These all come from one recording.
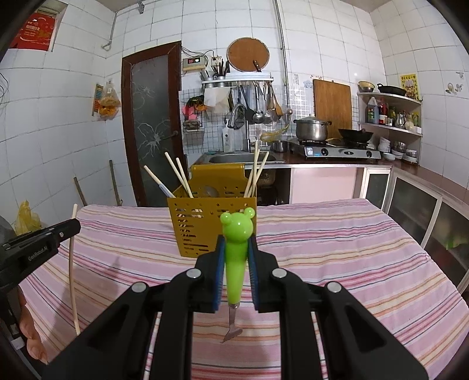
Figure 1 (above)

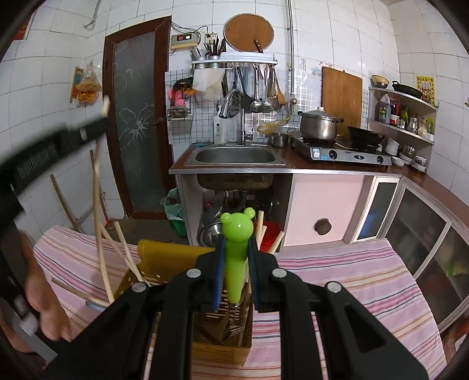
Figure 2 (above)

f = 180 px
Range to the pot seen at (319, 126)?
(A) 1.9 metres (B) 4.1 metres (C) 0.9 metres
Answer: C
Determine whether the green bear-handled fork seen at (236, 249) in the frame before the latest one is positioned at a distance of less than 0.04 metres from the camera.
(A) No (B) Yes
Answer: A
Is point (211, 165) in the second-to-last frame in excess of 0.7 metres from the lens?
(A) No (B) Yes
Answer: A
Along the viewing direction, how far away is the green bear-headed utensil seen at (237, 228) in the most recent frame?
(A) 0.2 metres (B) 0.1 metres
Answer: B
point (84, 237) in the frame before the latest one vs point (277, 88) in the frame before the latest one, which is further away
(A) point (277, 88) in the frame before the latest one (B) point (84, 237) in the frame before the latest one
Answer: A
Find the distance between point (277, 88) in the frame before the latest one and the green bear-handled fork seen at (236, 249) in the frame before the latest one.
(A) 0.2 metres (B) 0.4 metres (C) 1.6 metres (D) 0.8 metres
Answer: C
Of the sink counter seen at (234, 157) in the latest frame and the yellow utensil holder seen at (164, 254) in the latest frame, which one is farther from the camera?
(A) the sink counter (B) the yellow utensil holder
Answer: A
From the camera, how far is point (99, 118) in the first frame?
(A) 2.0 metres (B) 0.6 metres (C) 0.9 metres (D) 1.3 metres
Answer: D
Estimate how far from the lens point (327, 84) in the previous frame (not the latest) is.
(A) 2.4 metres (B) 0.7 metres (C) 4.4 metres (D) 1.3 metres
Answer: D
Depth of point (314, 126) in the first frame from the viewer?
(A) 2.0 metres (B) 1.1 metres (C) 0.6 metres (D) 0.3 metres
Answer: B
